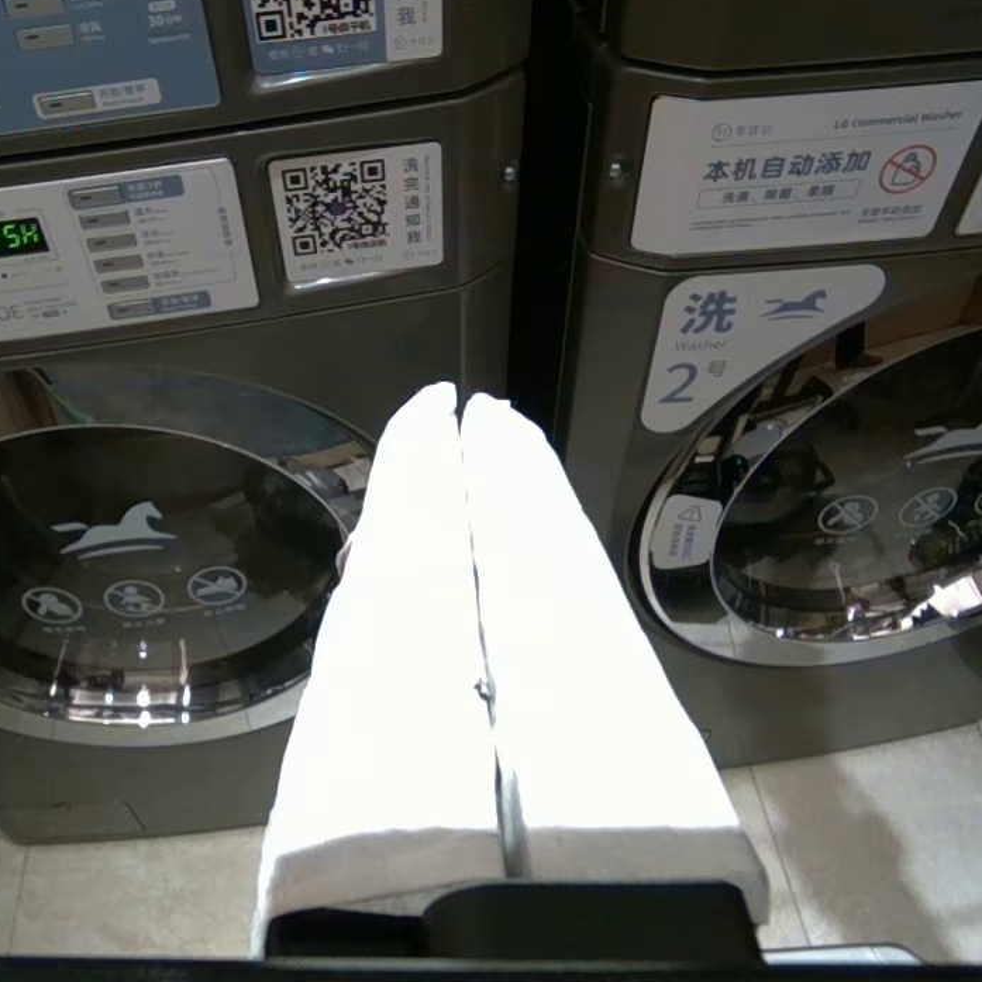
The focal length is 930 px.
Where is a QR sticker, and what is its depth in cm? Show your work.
Position in the image: (326, 7)
Edge pixels: (250, 4), (376, 4)
Apparent span = 376 − 250 = 126 px
Real span ≈ 6.3 cm
Depth = focal length × real span ÷ apparent span = 930 × 6.3 ÷ 126 = 46.5 cm
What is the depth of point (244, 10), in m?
0.457
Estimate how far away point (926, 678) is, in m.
1.109
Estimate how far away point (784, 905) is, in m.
1.131
